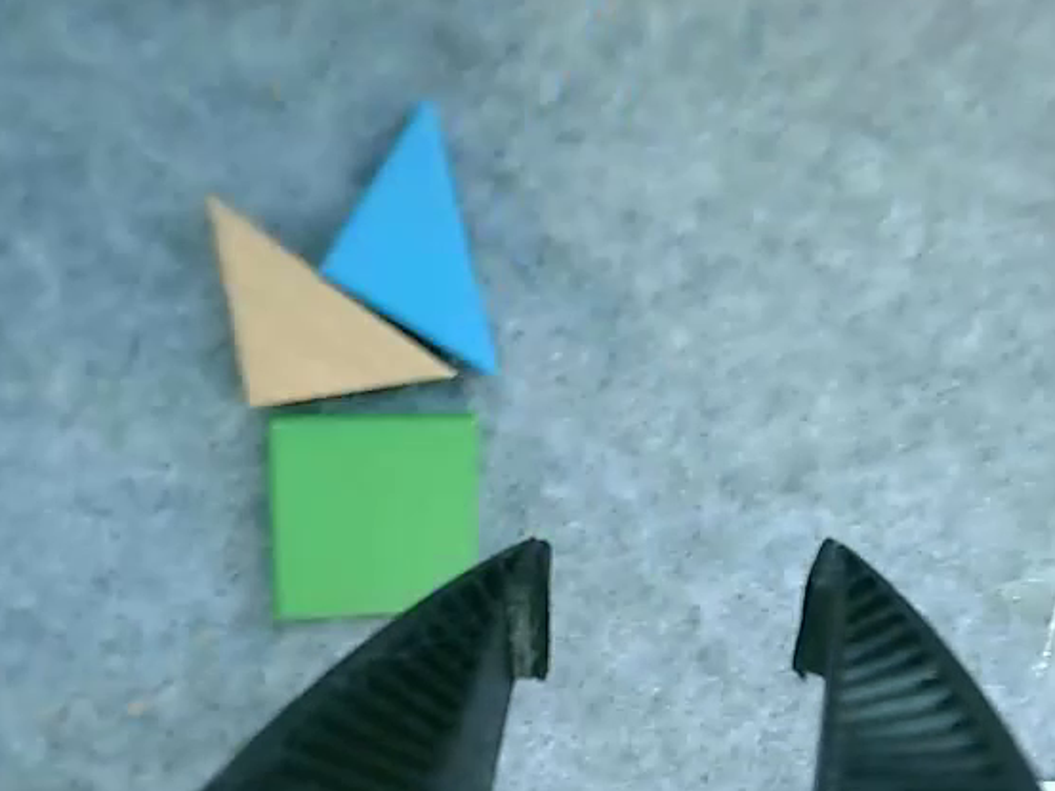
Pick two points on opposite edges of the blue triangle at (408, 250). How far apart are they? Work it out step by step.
True size ≈ 2.4 cm
Endpoints: (322, 271), (467, 236)
Size in the image = √((467 − 322)² + (271 − 236)²) = 149 px
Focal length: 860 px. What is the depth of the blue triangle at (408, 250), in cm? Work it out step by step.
Distance from the camera = focal length × true size ÷ size in the image = 860 × 2.4 ÷ 149 = 13.9 cm
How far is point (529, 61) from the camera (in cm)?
15.3
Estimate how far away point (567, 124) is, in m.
0.156
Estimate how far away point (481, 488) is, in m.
0.163
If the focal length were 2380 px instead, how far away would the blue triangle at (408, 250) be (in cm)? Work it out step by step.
Distance from the camera = focal length × true size ÷ size in the image = 2380 × 2.4 ÷ 149 = 38.3 cm
